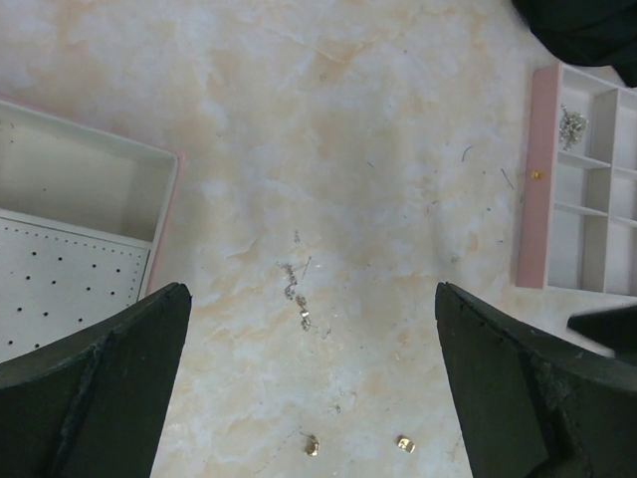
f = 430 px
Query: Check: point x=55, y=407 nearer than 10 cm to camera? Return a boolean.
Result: true
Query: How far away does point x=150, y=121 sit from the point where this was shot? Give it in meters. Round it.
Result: 0.30 m
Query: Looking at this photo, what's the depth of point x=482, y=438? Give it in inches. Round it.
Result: 4 in
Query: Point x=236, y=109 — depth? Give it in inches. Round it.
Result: 13 in
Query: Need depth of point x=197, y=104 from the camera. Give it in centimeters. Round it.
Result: 32 cm
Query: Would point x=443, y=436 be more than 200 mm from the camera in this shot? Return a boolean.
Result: true
